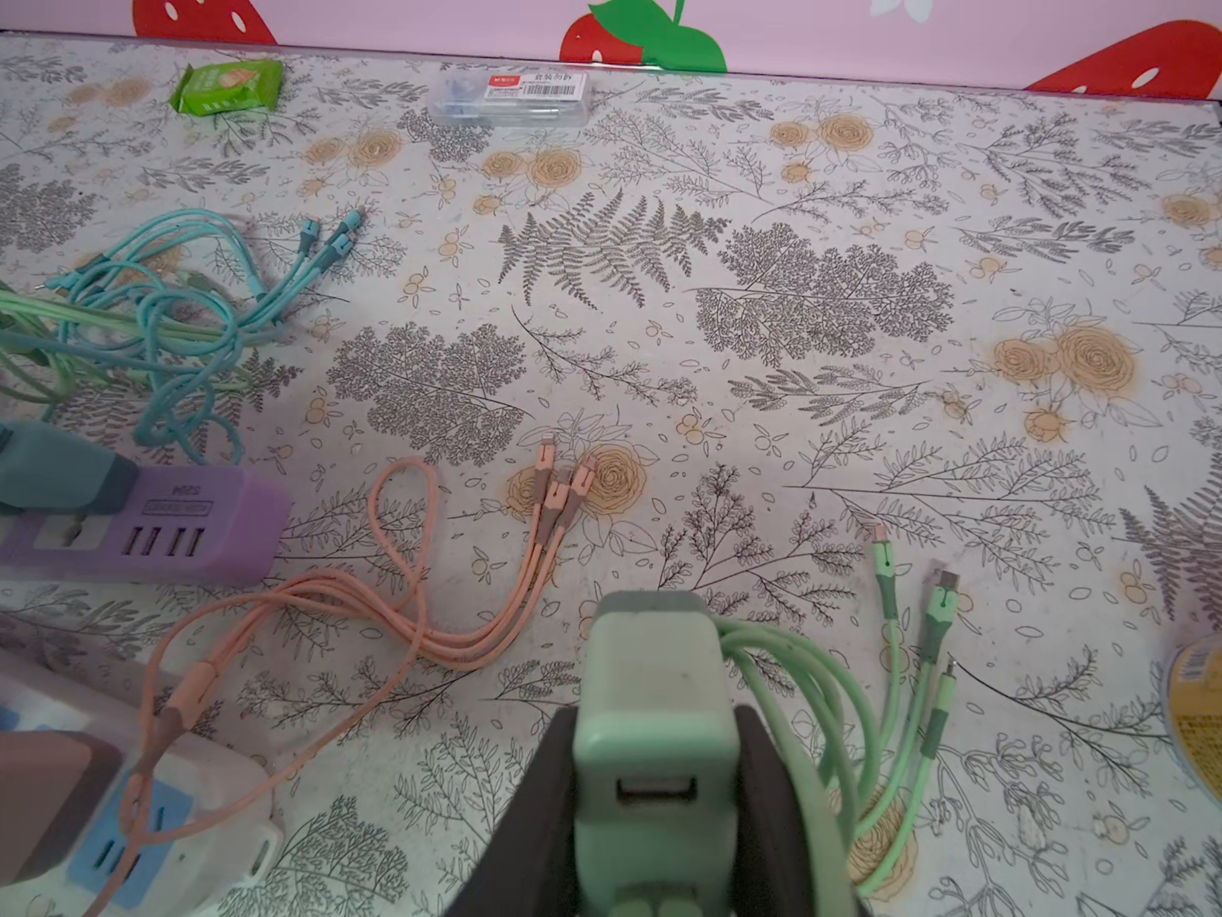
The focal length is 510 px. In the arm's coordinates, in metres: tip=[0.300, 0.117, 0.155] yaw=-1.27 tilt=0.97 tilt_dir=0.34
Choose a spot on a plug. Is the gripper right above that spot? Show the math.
Plug: at (653, 714)
Going straight down, the gripper lands at: (652, 740)
Gap right in the image: about 0.002 m
Gap up in the image: about 0.004 m
Image right, in the arm's axes = (cos(yaw), sin(yaw)) = (cos(-1.27), sin(-1.27)) = (0.296, -0.955)
Image up, in the arm's axes = (-sin(yaw), cos(yaw)) = (0.955, 0.296)
Move = gap right * image right + gap up * image up = 0.002 * (0.296, -0.955) + 0.004 * (0.955, 0.296) = (0.004, -0.001) m
Goal = tip + move = (0.300, 0.117) + (0.004, -0.001) = (0.304, 0.116) m
Distance to move = sqrt(0.004^2 + (-0.001)^2) = 0.004 m
Lined up (within 0.02 m)? 0.004 < 0.02, so yes
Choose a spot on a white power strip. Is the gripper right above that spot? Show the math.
White power strip: at (195, 795)
Going straight down, the gripper lands at: (652, 740)
Gap right in the image: about -0.185 m
Gap up in the image: about -0.016 m
Image right, in the arm's axes = (cos(yaw), sin(yaw)) = (cos(-1.27), sin(-1.27)) = (0.296, -0.955)
Image up, in the arm's axes = (-sin(yaw), cos(yaw)) = (0.955, 0.296)
Move = gap right * image right + gap up * image up = -0.185 * (0.296, -0.955) + (-0.016) * (0.955, 0.296) = (-0.070, 0.172) m
Goal = tip + move = (0.300, 0.117) + (-0.070, 0.172) = (0.230, 0.289) m
Distance to move = sqrt((-0.070)^2 + 0.172^2) = 0.186 m
Lined up (within 0.02 m)? 0.186 >= 0.02, so no
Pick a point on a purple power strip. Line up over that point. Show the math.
Purple power strip: at (108, 523)
Going straight down, the gripper lands at: (652, 740)
Gap right in the image: about -0.265 m
Gap up in the image: about 0.087 m
Image right, in the arm's axes = (cos(yaw), sin(yaw)) = (cos(-1.27), sin(-1.27)) = (0.296, -0.955)
Image up, in the arm's axes = (-sin(yaw), cos(yaw)) = (0.955, 0.296)
Move = gap right * image right + gap up * image up = -0.265 * (0.296, -0.955) + 0.087 * (0.955, 0.296) = (0.005, 0.279) m
Goal = tip + move = (0.300, 0.117) + (0.005, 0.279) = (0.305, 0.396) m
Distance to move = sqrt(0.005^2 + 0.279^2) = 0.279 m
Lined up before the move (within 0.02 m)? 0.279 >= 0.02, so no
